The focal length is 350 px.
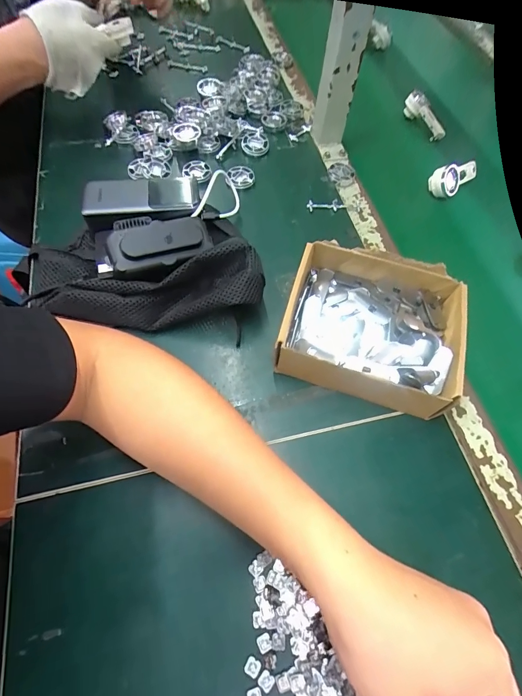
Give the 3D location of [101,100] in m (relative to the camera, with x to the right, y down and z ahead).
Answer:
(-0.261, -0.407, 0.574)

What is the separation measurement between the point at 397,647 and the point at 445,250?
51.4 cm

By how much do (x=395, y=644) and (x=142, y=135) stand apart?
619 millimetres

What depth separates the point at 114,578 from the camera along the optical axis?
0.921ft

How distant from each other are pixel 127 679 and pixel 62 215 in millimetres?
506

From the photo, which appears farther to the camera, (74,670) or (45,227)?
(45,227)

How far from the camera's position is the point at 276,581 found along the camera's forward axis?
27.9cm

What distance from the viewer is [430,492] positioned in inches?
12.32

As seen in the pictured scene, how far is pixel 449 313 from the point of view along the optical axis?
14.28 inches

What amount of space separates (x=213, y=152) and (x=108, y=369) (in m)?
0.400

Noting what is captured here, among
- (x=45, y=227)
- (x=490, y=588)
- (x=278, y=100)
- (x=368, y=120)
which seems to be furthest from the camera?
(x=278, y=100)

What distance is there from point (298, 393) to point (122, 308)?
20.0 cm

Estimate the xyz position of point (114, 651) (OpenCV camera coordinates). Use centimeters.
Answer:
(-10.8, 22.3, 25.7)

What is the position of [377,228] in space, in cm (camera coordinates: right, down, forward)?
(15.6, -15.8, 46.6)

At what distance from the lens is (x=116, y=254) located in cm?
34.4

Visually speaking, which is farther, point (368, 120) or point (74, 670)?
point (368, 120)

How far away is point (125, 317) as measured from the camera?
359 mm

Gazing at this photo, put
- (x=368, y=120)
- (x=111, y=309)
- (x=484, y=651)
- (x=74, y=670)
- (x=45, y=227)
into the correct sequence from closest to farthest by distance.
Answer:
(x=484, y=651) → (x=74, y=670) → (x=111, y=309) → (x=45, y=227) → (x=368, y=120)

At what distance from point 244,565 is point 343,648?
10.4 centimetres

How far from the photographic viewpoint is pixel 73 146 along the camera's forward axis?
0.494 m

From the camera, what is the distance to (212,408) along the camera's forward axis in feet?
0.868

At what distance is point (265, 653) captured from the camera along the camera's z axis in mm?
259

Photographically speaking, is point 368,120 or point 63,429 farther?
point 368,120
